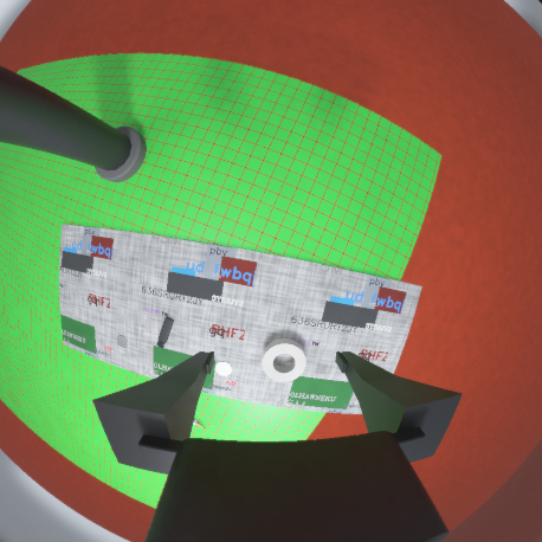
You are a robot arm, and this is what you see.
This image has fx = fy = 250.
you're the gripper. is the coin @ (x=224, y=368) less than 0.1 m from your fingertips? no
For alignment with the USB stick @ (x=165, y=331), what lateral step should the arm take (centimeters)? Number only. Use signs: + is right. -15.3
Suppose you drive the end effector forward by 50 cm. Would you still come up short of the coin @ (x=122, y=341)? no
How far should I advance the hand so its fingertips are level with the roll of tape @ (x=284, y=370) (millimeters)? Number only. 180
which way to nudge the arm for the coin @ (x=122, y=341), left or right left
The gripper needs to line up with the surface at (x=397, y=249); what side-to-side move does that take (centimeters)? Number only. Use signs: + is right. 18.8
